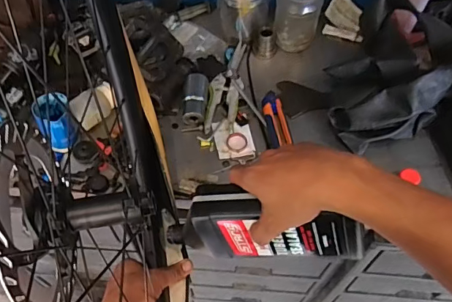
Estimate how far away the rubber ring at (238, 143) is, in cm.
72.4
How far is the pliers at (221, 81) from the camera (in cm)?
76.7
